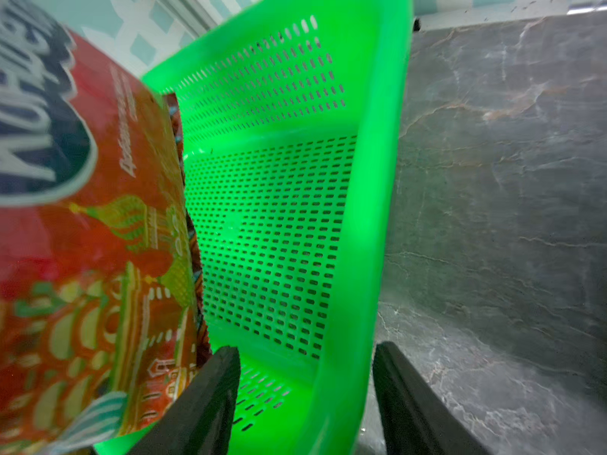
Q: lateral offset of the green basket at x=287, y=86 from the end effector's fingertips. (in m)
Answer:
0.018 m to the left
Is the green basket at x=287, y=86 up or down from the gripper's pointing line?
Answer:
up
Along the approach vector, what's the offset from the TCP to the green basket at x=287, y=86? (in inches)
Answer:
7.1 in
